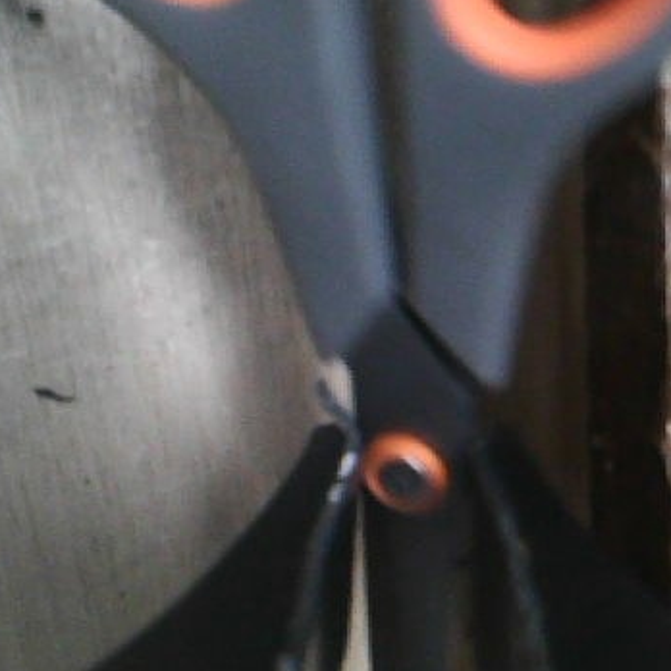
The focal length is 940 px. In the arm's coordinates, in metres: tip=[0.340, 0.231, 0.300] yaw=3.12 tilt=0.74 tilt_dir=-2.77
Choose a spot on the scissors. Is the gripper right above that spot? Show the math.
Scissors: pixel (411, 295)
Spot straight below the gripper: (208, 404)
Error right in the image: about -0.010 m (measured parallel to the ground, though from here the point appears right of the landing spot)
Error up in the image: about 0.028 m
Image right, in the arm's axes = (cos(yaw), sin(yaw)) = (cos(3.12), sin(3.12)) = (-1.000, 0.022)
Image up, in the arm's axes = (-sin(yaw), cos(yaw)) = (-0.022, -1.000)
Move = error right * image right + error up * image up = -0.010 * (-1.000, 0.022) + 0.028 * (-0.022, -1.000) = (0.009, -0.028) m
New position = tip + move = (0.340, 0.231) + (0.009, -0.028) = (0.349, 0.203) m
Distance to move = sqrt(0.009^2 + (-0.028)^2) = 0.029 m
Lined up (within 0.02 m)? 0.029 >= 0.02, so no
